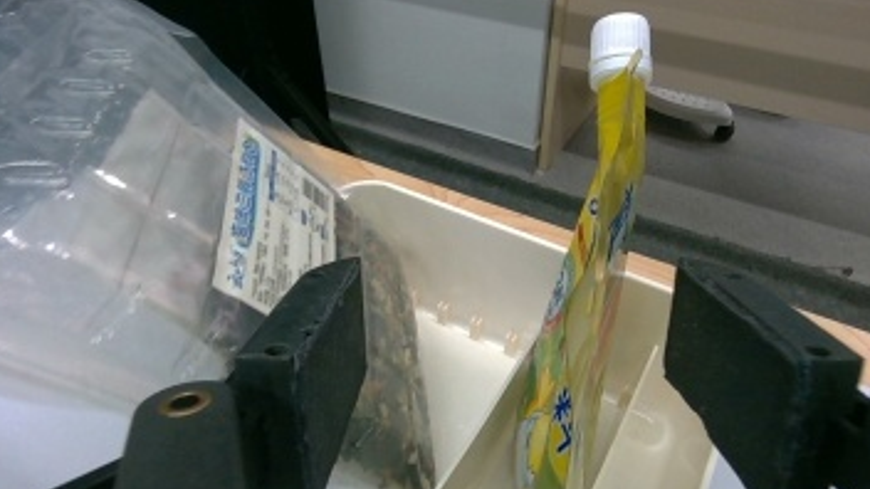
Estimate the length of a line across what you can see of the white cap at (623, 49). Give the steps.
Physical size: about 1.8 cm
Endpoints: (592, 52), (649, 48)
Size in pixels = sqrt((649 - 592)^2 + (52 - 48)^2) = 57 px
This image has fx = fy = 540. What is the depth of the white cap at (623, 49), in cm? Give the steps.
Distance = focal length * physical size / size in pixels = 540 * 1.8 / 57 = 17.1 cm
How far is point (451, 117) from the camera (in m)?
1.60
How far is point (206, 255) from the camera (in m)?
0.17
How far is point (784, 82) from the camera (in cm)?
115.4
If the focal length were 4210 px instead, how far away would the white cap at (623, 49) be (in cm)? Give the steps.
Distance = focal length * physical size / size in pixels = 4210 * 1.8 / 57 = 132.9 cm
